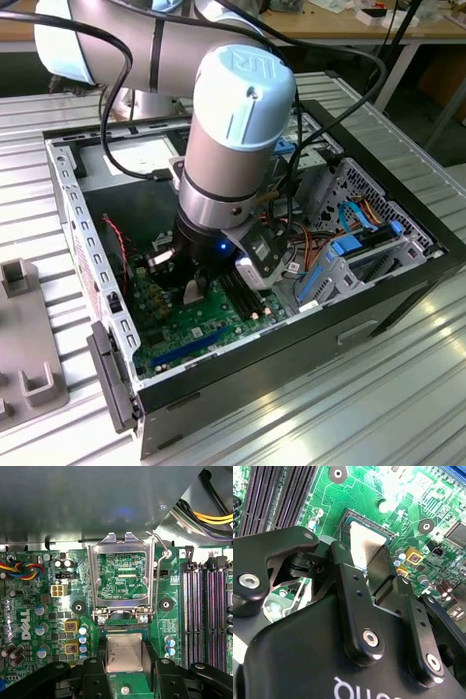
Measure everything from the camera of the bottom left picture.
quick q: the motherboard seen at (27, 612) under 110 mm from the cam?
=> no
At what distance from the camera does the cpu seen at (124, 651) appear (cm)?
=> Its depth is about 15.8 cm.
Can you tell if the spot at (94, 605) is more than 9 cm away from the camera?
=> yes
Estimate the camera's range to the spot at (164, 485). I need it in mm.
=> Around 74 mm.
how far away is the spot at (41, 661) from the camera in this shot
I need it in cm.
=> Maybe 16.6 cm.
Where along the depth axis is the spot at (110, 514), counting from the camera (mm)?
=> I'd say 106 mm.
